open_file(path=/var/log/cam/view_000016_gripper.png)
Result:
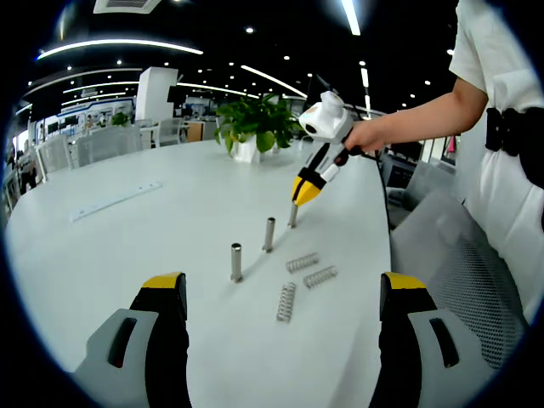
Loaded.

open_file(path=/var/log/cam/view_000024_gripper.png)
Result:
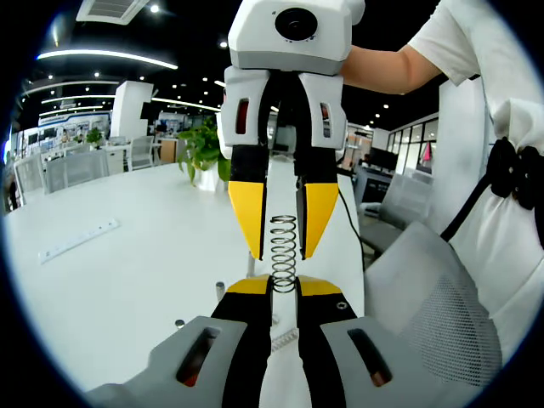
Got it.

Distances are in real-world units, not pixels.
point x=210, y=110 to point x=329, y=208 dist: 684.5 centimetres
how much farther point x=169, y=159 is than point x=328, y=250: 357.5 centimetres
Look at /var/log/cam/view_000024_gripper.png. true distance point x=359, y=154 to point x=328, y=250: 564.3 centimetres
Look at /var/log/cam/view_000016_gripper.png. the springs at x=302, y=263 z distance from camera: 25.8 centimetres
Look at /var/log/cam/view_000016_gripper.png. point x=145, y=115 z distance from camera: 389.6 centimetres
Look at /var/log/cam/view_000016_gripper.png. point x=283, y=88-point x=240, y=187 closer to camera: point x=240, y=187
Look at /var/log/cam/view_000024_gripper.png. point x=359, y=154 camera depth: 525.7 centimetres
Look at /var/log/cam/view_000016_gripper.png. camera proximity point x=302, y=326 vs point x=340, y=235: point x=302, y=326
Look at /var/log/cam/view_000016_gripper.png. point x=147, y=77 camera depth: 339.5 centimetres
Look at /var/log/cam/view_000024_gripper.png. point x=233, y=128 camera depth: 9.8 centimetres
